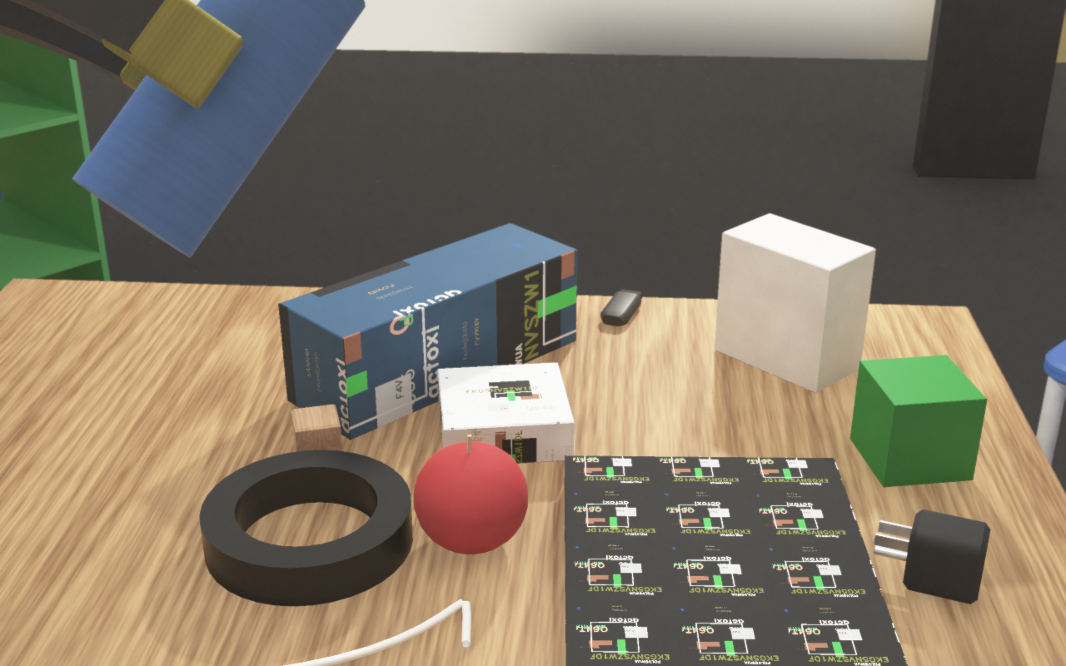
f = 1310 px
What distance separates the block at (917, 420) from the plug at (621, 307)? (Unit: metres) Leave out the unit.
0.27
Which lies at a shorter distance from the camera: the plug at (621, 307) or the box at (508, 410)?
box
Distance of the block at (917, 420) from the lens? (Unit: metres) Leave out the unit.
0.75
